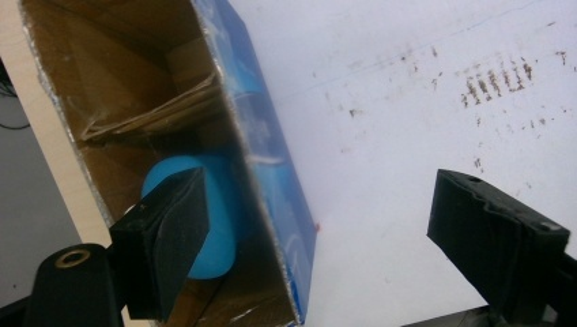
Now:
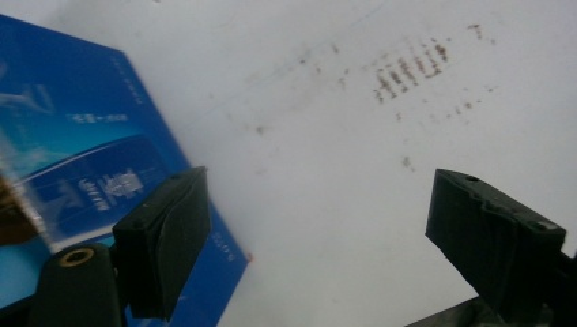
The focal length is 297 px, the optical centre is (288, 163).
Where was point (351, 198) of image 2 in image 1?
[422, 187]
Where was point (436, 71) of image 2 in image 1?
[519, 87]
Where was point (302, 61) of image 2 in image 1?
[403, 58]
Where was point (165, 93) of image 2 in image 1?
[272, 65]
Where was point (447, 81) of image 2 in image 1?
[528, 96]
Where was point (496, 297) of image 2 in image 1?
on the gripper
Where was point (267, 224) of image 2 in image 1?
[340, 199]
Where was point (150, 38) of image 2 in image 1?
[270, 14]
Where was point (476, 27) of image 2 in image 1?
[563, 54]
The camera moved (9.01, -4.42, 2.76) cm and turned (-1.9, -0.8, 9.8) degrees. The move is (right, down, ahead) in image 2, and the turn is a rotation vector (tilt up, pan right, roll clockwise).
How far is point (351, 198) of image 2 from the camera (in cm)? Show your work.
In image 1: (422, 187)
Lens distortion: small
With the camera's turn undone = (422, 187) rotated by (1.9, 0.8, -9.8) degrees = (428, 154)
Shift in x = 428 - 351 = 77 px
Pixels from centre = 428 - 288 = 140 px
Depth = (focal length * move right - pixels from centre * move ahead) / shift = (297 * 9.01 - 140 * 2.76) / 77 = (2675.97 - 386.4) / 77 = 2289.57 / 77 = 29.7 cm
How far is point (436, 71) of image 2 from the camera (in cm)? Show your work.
In image 1: (519, 87)
Lens distortion: small
With the camera's turn undone = (519, 87) rotated by (1.9, 0.8, -9.8) degrees = (511, 36)
Shift in x = 511 - 436 = 75 px
Pixels from centre = 511 - 288 = 223 px
Depth = (focal length * move right - pixels from centre * move ahead) / shift = (297 * 9.01 - 223 * 2.76) / 75 = (2675.97 - 615.48) / 75 = 2060.49 / 75 = 27.5 cm
